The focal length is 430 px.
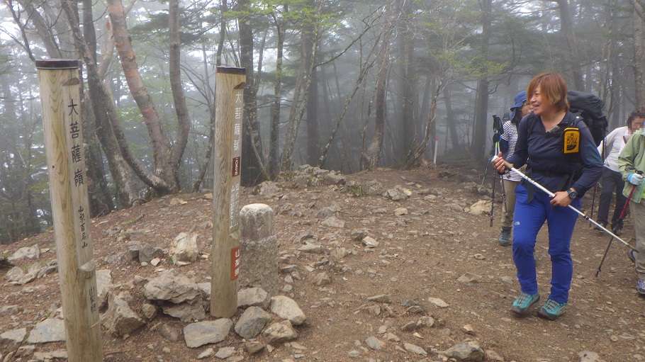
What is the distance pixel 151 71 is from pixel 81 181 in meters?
29.9

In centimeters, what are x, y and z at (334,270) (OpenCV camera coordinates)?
(14, 104, 499)

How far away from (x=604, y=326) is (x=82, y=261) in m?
4.45

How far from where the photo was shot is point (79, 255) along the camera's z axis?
252cm

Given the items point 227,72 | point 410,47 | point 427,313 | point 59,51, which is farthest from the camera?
point 410,47

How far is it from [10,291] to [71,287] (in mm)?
2712

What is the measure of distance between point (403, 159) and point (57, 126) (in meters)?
16.2

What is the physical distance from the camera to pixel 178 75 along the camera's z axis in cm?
1029

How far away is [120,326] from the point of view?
3320 millimetres

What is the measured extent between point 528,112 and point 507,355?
329 cm

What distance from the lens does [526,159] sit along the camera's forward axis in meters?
4.20

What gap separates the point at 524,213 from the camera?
3.88m

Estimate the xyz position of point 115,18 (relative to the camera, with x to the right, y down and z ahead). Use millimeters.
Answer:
(-4585, -3590, 9531)

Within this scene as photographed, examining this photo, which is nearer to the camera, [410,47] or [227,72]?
[227,72]

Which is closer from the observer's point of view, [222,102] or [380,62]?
[222,102]

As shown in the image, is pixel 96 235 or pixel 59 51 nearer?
pixel 96 235

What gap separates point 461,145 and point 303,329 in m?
28.9

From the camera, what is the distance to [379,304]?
13.5 ft

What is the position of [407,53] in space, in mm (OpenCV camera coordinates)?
(3590, -5407, 18266)

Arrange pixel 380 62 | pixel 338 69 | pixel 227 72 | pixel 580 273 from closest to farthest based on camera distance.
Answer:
pixel 227 72 < pixel 580 273 < pixel 380 62 < pixel 338 69

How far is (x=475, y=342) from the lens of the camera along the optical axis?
347cm

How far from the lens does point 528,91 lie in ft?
12.5

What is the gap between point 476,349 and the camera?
326 centimetres
